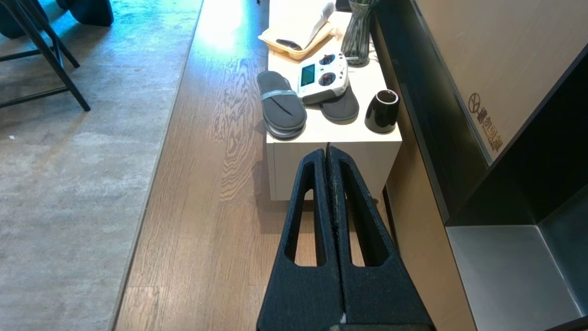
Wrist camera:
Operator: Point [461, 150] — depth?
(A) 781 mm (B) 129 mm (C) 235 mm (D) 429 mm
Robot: A
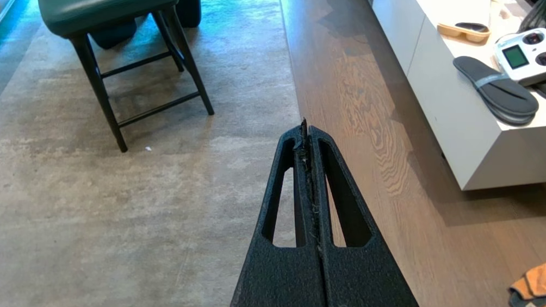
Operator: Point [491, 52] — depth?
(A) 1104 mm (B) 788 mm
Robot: A
